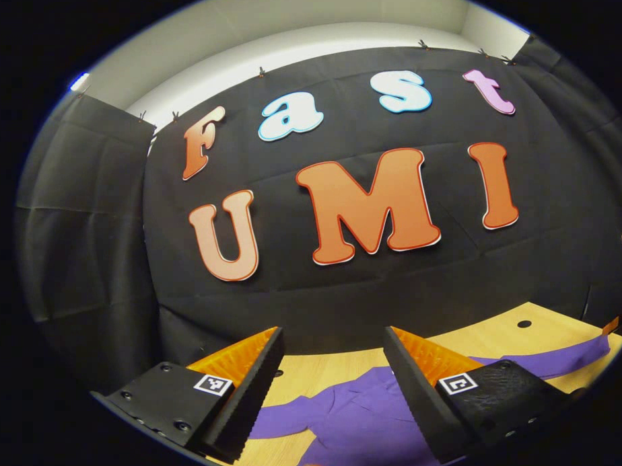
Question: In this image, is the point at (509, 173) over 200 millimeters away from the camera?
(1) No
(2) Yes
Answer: 2

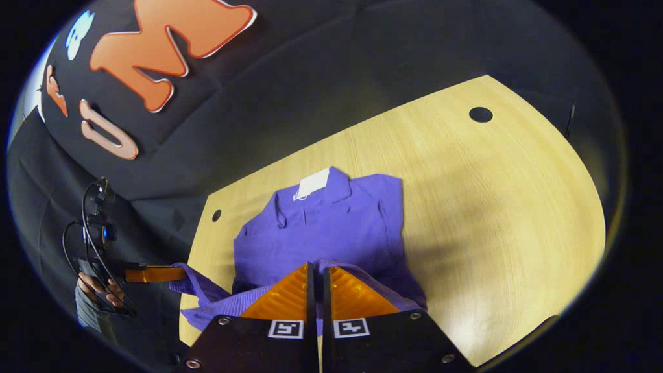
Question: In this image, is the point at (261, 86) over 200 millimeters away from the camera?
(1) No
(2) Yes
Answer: 2

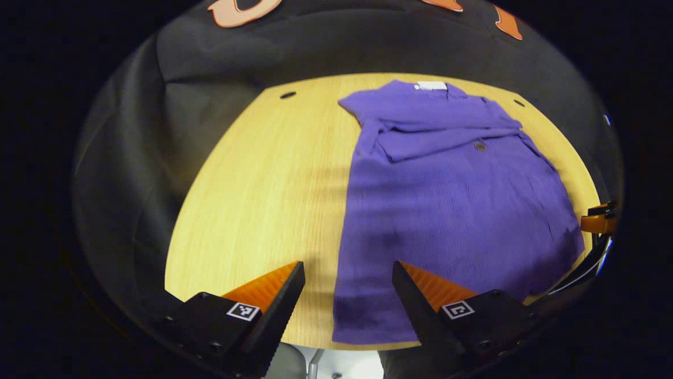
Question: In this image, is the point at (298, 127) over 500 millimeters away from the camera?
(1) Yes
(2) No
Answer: 2

